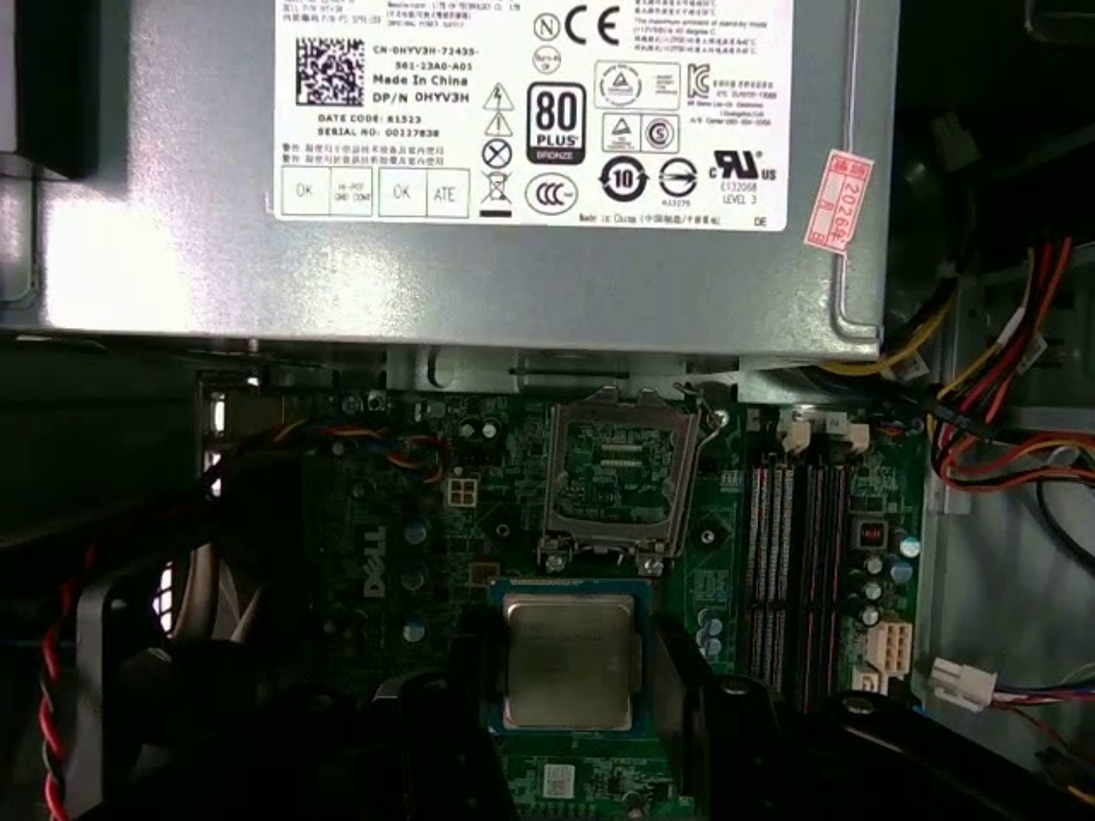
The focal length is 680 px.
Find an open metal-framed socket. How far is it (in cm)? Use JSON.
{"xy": [620, 479], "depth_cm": 24.6}
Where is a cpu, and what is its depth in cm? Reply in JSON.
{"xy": [568, 657], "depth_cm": 15.8}
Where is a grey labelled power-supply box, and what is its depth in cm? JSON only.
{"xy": [443, 173], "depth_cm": 10.1}
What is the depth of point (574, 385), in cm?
24.8
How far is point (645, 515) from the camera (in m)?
0.25
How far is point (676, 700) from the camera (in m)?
0.12
